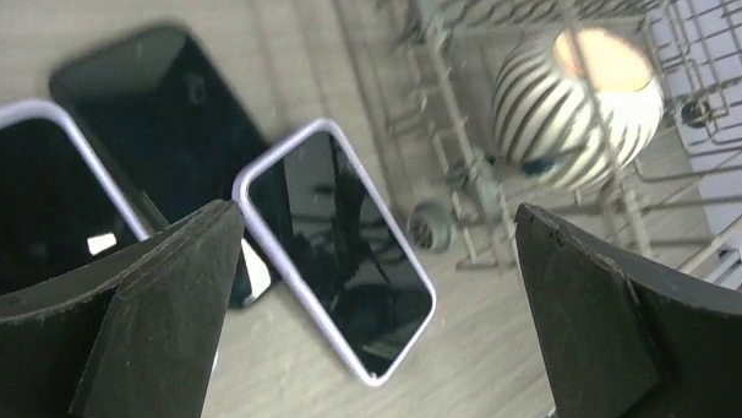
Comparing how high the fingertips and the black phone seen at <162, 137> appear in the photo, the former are lower.
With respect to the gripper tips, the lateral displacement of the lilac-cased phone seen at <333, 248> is 2.8 centimeters to the left.
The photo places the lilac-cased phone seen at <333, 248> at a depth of 27.2 centimeters.
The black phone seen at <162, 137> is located 14.7 centimeters from the end effector's fingertips.
